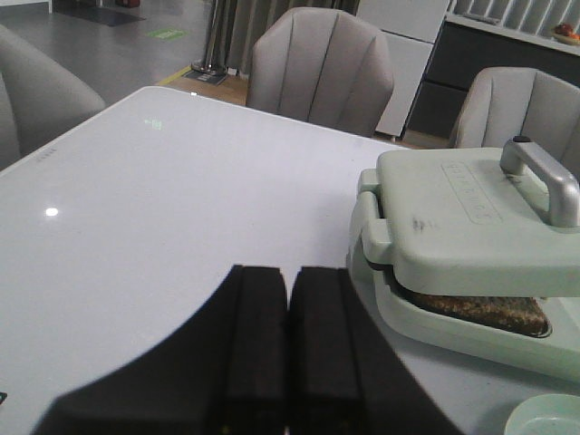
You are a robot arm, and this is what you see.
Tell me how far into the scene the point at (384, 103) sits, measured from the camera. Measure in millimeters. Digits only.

1474

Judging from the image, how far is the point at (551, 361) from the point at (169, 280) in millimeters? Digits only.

337

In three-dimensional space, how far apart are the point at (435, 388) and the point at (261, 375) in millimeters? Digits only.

345

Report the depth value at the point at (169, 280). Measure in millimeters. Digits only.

416

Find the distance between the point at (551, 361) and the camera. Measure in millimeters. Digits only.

371

